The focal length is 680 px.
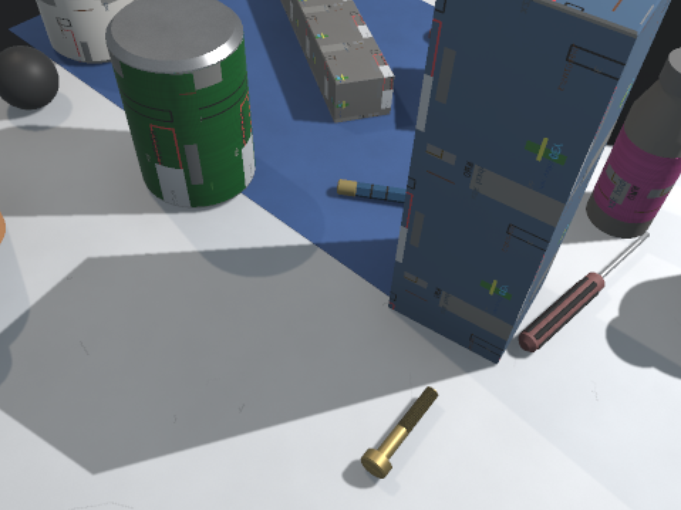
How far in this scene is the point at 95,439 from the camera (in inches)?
13.46

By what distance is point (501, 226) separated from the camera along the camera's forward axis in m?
0.304

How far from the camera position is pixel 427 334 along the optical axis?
0.388 metres

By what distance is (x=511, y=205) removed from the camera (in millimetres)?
292

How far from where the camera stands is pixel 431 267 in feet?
1.152

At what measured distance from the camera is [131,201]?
1.465 ft

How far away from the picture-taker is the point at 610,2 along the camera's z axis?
0.742ft

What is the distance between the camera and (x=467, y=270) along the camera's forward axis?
1.105 feet
